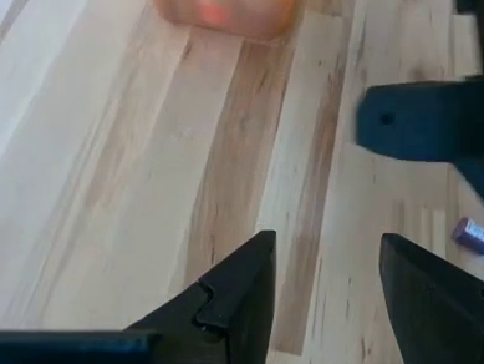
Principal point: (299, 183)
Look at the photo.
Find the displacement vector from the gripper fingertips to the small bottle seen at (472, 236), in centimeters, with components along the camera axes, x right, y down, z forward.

[10.7, 1.7, 16.1]

